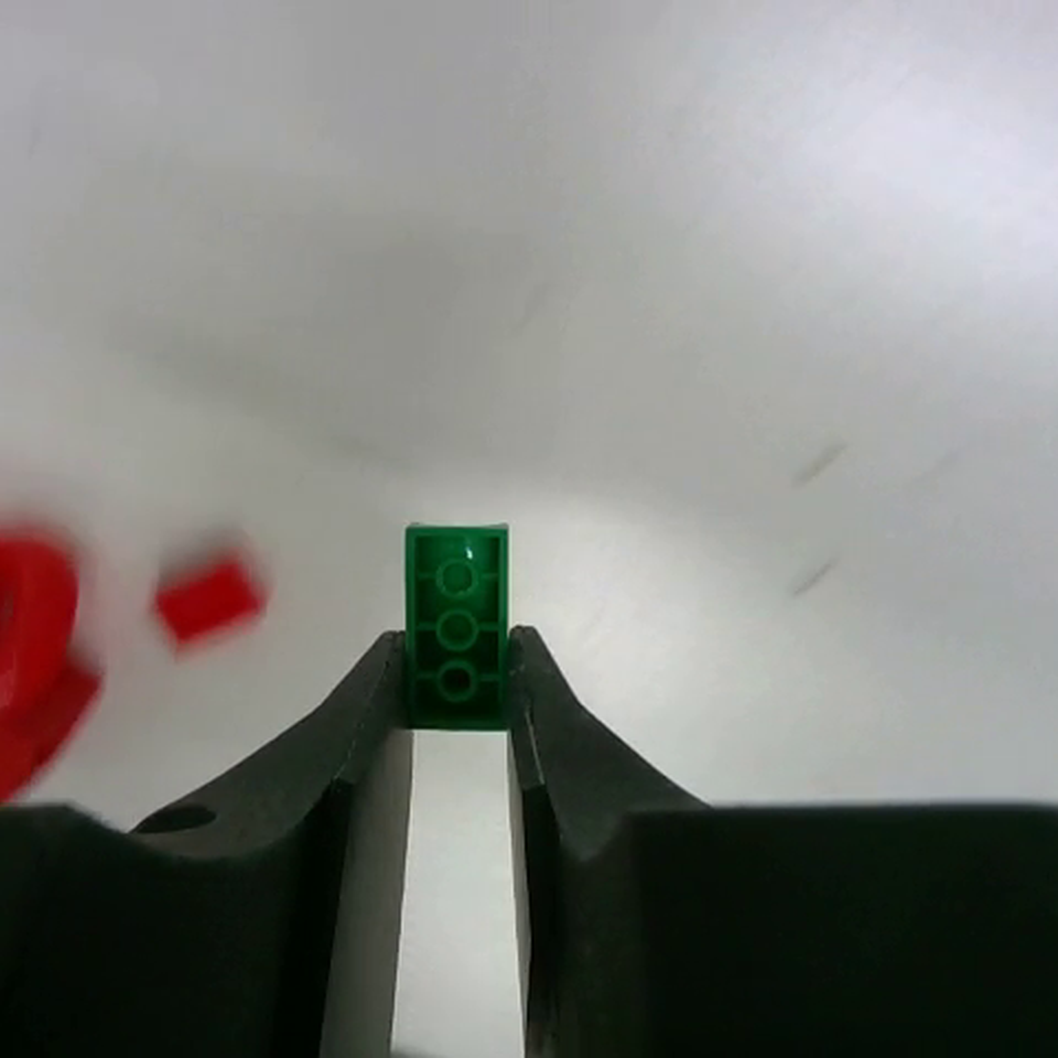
Planning a pinch grasp: is the small red lego located at <217, 596> narrower than the 4 centimetres finger gap? (Y/N)
Y.
